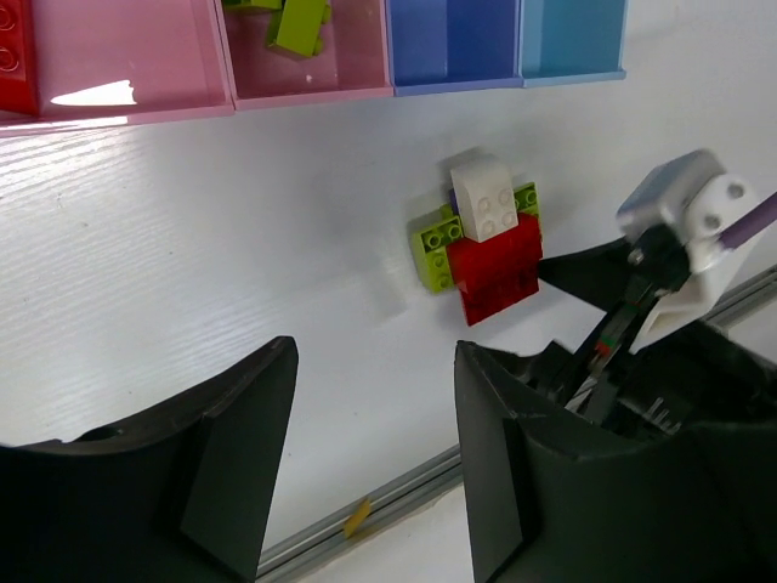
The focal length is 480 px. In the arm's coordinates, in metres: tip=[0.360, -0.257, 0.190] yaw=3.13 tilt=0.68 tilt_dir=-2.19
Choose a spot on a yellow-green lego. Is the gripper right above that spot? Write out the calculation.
Yellow-green lego: pixel (430, 242)
Spot straight below the gripper: (264, 237)
Gap right in the image ≈ 0.111 m
Gap up in the image ≈ -0.011 m
Image right, in the arm's axes = (cos(yaw), sin(yaw)) = (cos(3.13), sin(3.13)) = (-1.000, 0.012)
Image up, in the arm's axes = (-sin(yaw), cos(yaw)) = (-0.012, -1.000)
Move = gap right × image right + gap up × image up = 0.111 × (-1.000, 0.012) + (-0.011) × (-0.012, -1.000) = (-0.111, 0.012) m
New position = tip + move = (0.360, -0.257) + (-0.111, 0.012) = (0.249, -0.245) m
Length of the move = √((-0.111)² + 0.012²) = 0.112 m
Lined up (within 0.02 m)? 0.112 ≥ 0.02, so no
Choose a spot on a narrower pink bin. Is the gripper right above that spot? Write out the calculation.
Narrower pink bin: pixel (352, 66)
Spot straight below the gripper: (264, 237)
Gap right in the image ≈ 0.049 m
Gap up in the image ≈ 0.097 m
Image right, in the arm's axes = (cos(yaw), sin(yaw)) = (cos(3.13), sin(3.13)) = (-1.000, 0.012)
Image up, in the arm's axes = (-sin(yaw), cos(yaw)) = (-0.012, -1.000)
Move = gap right × image right + gap up × image up = 0.049 × (-1.000, 0.012) + 0.097 × (-0.012, -1.000) = (-0.050, -0.096) m
New position = tip + move = (0.360, -0.257) + (-0.050, -0.096) = (0.310, -0.353) m
Length of the move = √((-0.050)² + (-0.096)²) = 0.108 m
Lined up (within 0.02 m)? 0.108 ≥ 0.02, so no
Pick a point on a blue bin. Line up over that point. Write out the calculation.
Blue bin: pixel (571, 37)
Spot straight below the gripper: (264, 237)
Gap right in the image ≈ 0.196 m
Gap up in the image ≈ 0.121 m
Image right, in the arm's axes = (cos(yaw), sin(yaw)) = (cos(3.13), sin(3.13)) = (-1.000, 0.012)
Image up, in the arm's axes = (-sin(yaw), cos(yaw)) = (-0.012, -1.000)
Move = gap right × image right + gap up × image up = 0.196 × (-1.000, 0.012) + 0.121 × (-0.012, -1.000) = (-0.197, -0.119) m
New position = tip + move = (0.360, -0.257) + (-0.197, -0.119) = (0.163, -0.376) m
Length of the move = √((-0.197)² + (-0.119)²) = 0.230 m
Lined up to begin with (within 0.02 m)? 0.230 ≥ 0.02, so no
